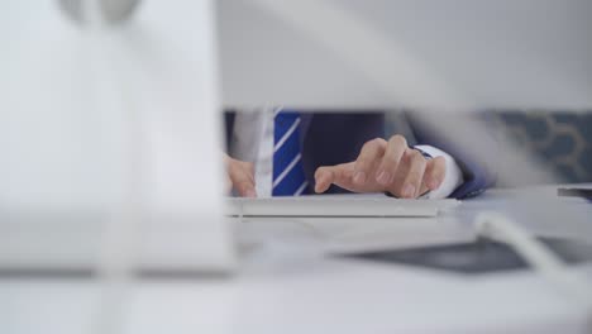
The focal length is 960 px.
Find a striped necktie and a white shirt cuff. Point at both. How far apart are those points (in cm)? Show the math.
Striped necktie: at (287, 156), depth ≈ 151.6 cm
White shirt cuff: at (448, 177), depth ≈ 126.6 cm
Difference in the image plane ≈ 21.7 cm
Depth difference = 151.6 - 126.6 = 25.0 cm
Total distance = √(difference in the image plane² + depth difference²) = √(21.7² + 25.0²) = 33.1 cm
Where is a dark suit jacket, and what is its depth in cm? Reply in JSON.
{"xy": [354, 134], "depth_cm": 123.8}
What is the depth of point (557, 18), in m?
0.847
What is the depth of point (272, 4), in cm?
82.2
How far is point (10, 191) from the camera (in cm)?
72.4
